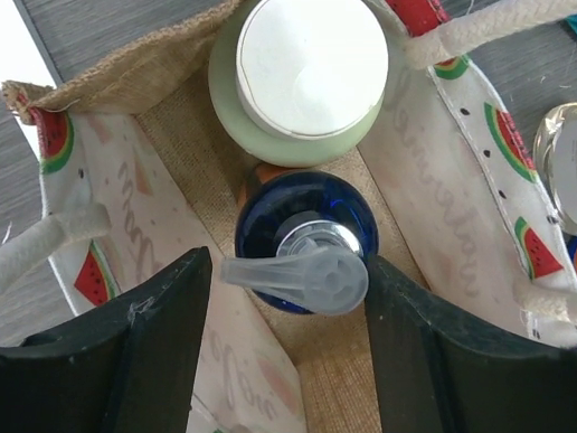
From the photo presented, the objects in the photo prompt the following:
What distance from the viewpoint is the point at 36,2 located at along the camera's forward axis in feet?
0.852

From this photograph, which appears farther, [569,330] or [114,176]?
[114,176]

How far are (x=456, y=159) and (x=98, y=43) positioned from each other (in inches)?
8.72

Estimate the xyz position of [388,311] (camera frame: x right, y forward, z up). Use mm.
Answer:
(26, 112, -24)

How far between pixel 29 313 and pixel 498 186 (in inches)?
11.51

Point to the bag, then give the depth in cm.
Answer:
(102, 75), 13.6 cm

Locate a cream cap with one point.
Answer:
(312, 57)

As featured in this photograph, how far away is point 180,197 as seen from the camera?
0.277 m

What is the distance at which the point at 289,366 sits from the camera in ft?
0.953

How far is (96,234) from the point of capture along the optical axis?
157 mm

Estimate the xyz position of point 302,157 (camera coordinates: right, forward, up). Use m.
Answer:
(0.005, 0.165, 0.022)

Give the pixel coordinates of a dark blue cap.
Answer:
[261, 217]

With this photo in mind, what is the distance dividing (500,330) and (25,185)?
28.8 centimetres

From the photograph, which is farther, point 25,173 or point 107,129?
point 25,173

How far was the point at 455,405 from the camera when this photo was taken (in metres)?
0.069

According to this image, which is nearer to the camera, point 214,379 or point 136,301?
point 136,301

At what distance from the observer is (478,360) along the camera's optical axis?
6.1 cm

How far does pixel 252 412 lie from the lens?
0.214 meters

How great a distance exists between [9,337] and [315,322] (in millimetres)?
207

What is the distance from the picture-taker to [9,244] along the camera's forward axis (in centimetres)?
12.2
